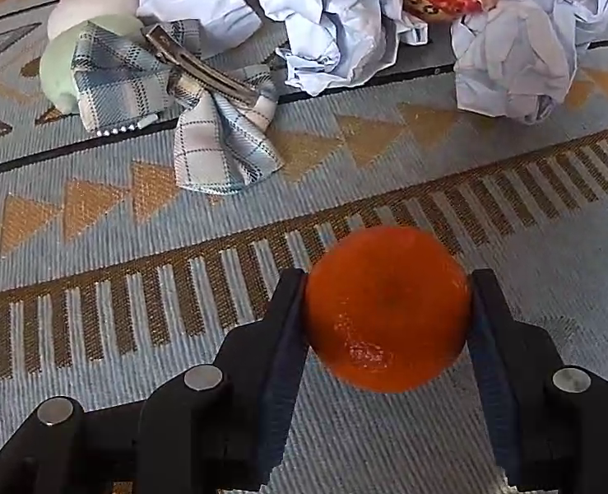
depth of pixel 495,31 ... 148 millimeters
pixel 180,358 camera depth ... 140 millimeters
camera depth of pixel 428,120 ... 193 millimeters
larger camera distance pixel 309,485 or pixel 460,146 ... Pixel 460,146
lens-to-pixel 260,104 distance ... 183 millimeters
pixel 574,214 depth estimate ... 166 millimeters
